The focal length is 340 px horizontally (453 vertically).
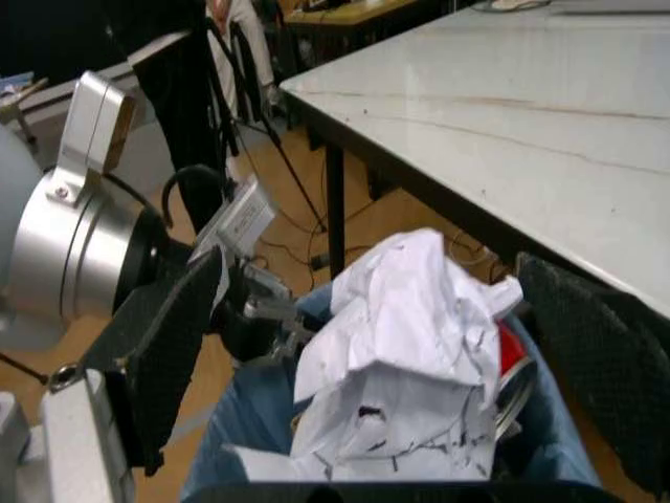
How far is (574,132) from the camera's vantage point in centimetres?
36.1

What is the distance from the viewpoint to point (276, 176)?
2.403 meters

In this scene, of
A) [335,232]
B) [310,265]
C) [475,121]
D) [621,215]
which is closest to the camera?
[621,215]

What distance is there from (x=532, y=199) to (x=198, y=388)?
1.260 m

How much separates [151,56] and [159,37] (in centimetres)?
5.4

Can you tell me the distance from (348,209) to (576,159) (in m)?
1.628

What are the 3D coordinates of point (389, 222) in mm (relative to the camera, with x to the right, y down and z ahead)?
(302, -105, 1769)

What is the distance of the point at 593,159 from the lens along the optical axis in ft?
1.046

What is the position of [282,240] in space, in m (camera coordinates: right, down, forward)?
(-0.267, -0.037, 1.826)

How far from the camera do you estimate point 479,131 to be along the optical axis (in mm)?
410

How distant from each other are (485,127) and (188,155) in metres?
1.156

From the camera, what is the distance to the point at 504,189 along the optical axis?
0.319 meters

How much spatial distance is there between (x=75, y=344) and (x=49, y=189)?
1.706 m

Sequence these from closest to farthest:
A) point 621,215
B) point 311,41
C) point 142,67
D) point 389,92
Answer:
point 621,215 → point 389,92 → point 142,67 → point 311,41

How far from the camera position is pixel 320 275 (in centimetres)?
157.6

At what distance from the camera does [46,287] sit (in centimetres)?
20.9

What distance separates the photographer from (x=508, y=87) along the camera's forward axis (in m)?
0.488

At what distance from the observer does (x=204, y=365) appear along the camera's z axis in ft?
4.378

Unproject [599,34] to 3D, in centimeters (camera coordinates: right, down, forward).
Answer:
(44.3, -26.6, 55.8)

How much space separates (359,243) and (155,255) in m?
1.486

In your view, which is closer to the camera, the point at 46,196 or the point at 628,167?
the point at 46,196

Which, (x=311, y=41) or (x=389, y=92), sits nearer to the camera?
(x=389, y=92)

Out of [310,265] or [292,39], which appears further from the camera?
[292,39]
